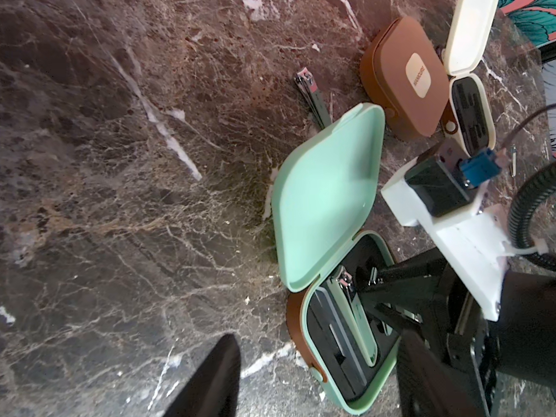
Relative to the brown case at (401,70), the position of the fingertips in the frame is lower.
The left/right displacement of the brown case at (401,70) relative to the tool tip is 9 cm to the right.
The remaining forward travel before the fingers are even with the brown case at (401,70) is 27 cm.
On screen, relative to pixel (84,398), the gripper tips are higher.
